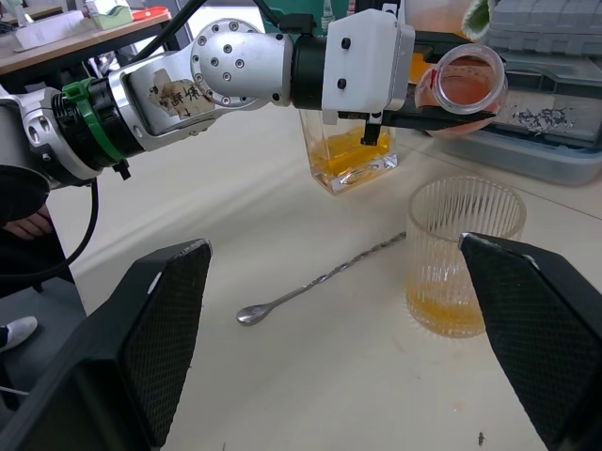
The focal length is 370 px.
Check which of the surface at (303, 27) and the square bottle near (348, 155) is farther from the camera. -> The square bottle near (348, 155)
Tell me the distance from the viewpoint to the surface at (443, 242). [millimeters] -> Roughly 206 mm
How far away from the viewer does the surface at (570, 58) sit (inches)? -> Roughly 13.9 in
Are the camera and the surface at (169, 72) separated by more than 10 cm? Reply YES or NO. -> YES
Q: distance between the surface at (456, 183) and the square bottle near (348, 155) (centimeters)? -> Roughly 16.0 cm
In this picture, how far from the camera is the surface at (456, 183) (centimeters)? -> Roughly 24.4 cm
